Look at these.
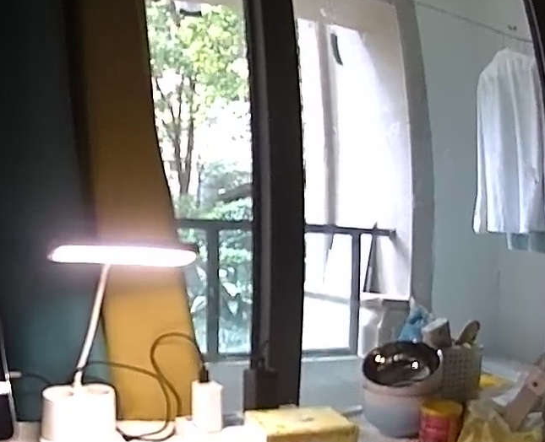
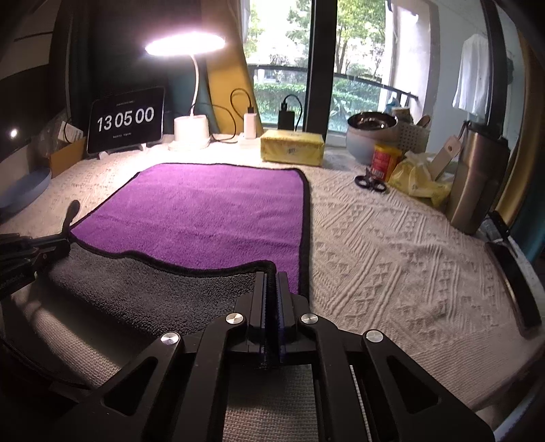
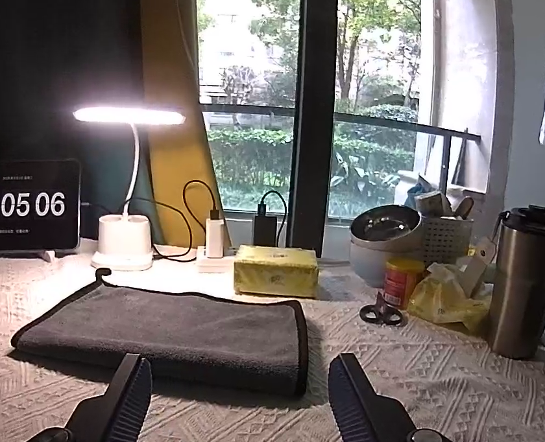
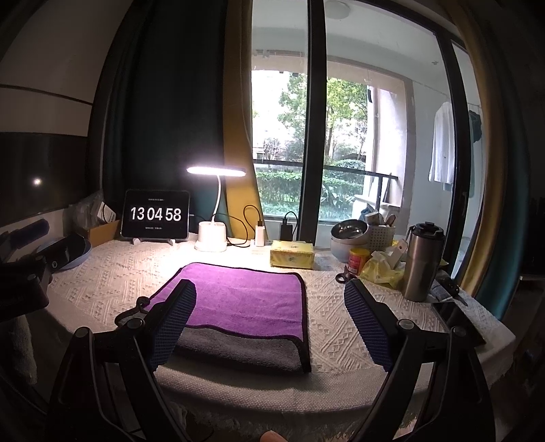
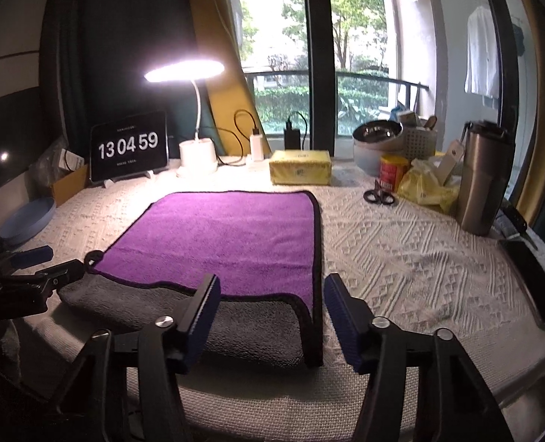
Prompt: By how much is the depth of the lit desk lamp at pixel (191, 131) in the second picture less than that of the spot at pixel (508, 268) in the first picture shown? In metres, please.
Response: 2.24 m

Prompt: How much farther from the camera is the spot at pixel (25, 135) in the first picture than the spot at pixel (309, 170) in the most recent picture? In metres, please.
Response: 0.17 m

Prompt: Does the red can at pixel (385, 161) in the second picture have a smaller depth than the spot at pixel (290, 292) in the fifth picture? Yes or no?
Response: No

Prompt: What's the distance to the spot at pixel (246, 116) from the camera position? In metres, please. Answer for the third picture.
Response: ~2.27 m

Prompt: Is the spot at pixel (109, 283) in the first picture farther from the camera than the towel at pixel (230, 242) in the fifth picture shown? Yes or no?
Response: Yes

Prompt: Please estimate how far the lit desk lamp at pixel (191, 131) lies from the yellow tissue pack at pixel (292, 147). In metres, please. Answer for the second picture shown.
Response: ~0.28 m

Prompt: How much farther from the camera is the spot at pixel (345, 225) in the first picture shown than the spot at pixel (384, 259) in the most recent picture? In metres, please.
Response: 2.66 m

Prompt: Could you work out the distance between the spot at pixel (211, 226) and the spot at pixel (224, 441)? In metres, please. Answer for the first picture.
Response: ~1.87 m

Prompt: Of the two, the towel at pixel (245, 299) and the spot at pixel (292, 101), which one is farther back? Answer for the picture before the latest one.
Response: The spot at pixel (292, 101)

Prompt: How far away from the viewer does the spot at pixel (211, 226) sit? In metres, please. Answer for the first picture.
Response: ~2.46 m

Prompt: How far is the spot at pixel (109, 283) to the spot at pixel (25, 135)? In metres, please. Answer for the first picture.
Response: ~0.22 m

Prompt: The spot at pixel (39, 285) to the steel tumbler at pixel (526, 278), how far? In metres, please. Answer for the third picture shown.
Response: ~0.65 m

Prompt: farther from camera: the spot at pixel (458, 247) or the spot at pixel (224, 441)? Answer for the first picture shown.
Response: The spot at pixel (458, 247)

